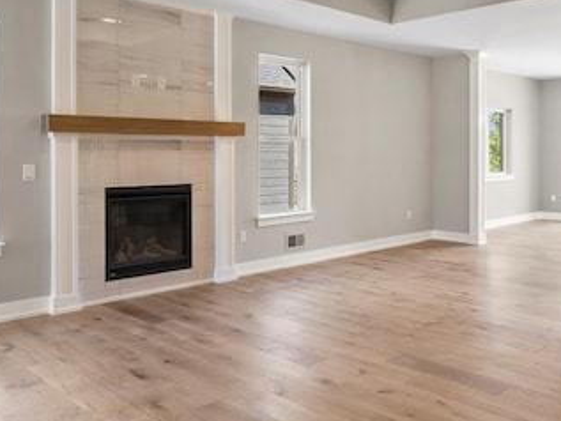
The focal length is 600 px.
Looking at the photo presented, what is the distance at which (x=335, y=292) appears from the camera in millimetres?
5649

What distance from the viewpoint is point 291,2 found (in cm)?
549

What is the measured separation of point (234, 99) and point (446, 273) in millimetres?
2931

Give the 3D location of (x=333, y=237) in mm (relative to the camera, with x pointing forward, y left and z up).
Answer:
(7529, -685, -331)

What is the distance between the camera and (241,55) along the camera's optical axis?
642 centimetres

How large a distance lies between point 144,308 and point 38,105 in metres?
1.90

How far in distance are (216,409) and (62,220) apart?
9.22 feet

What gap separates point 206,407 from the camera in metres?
3.29

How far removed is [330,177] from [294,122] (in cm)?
82

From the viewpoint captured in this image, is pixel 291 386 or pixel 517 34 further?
pixel 517 34

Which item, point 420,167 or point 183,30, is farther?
point 420,167

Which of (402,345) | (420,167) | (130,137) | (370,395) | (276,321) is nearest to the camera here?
(370,395)

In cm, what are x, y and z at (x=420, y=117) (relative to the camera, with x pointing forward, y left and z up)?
(847, -205, 136)

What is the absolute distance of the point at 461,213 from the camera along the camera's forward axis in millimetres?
8379

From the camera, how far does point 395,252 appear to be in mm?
7772

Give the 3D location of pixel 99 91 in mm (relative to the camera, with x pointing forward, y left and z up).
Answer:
(5564, 1559, 1077)

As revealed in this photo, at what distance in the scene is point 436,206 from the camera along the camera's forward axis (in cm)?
874

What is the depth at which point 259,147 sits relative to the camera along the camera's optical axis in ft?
22.3

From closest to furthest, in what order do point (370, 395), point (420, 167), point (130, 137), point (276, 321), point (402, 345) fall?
point (370, 395), point (402, 345), point (276, 321), point (130, 137), point (420, 167)

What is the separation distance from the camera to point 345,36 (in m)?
7.08

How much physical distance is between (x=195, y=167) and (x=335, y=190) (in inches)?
78.5

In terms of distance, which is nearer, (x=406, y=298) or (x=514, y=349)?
(x=514, y=349)

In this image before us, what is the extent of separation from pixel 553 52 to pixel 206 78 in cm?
482
